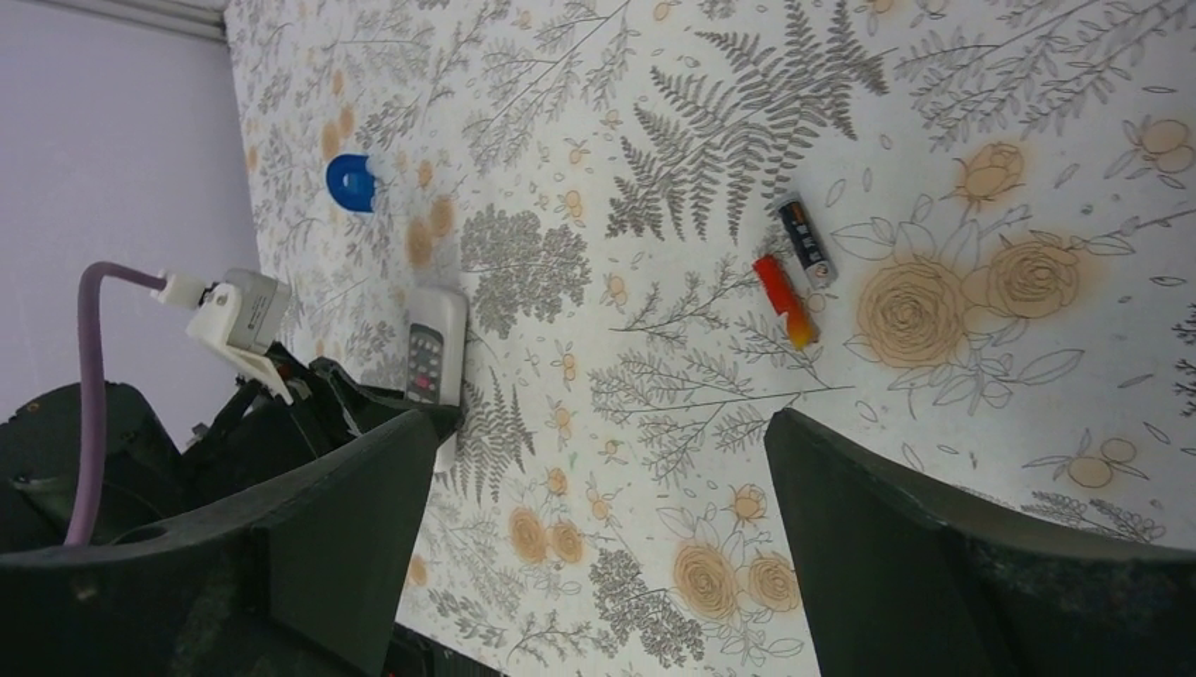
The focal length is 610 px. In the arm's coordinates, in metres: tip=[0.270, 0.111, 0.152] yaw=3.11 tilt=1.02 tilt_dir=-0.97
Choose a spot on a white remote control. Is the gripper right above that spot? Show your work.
White remote control: pixel (437, 306)
Spot straight below the gripper: (850, 357)
Error right in the image ≈ -0.299 m
Error up in the image ≈ 0.013 m
Image right, in the arm's axes = (cos(yaw), sin(yaw)) = (cos(3.11), sin(3.11)) = (-1.000, 0.032)
Image up, in the arm's axes = (-sin(yaw), cos(yaw)) = (-0.032, -1.000)
Move = error right · image right + error up · image up = -0.299 · (-1.000, 0.032) + 0.013 · (-0.032, -1.000) = (0.299, -0.023) m
Target = tip + move = (0.270, 0.111) + (0.299, -0.023) = (0.569, 0.088) m
Length of the move = √(0.299² + (-0.023)²) = 0.300 m
Lined up (within 0.02 m)? 0.300 ≥ 0.02, so no
